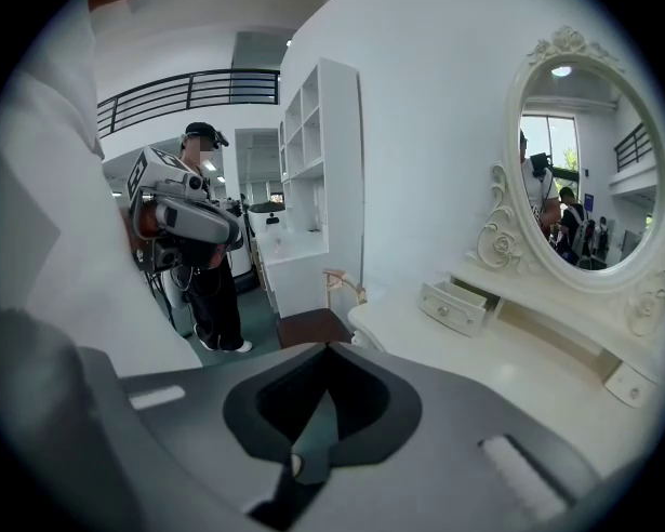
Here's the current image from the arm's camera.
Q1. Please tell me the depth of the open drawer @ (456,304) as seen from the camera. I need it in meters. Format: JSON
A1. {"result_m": 0.35}

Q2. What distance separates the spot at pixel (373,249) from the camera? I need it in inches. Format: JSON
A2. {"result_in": 41}

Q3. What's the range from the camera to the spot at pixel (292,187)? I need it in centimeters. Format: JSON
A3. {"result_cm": 141}

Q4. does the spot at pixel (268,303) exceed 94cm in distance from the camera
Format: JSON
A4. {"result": true}

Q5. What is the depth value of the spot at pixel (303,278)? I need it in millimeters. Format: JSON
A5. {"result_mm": 961}

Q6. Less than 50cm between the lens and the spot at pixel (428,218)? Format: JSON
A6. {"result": false}

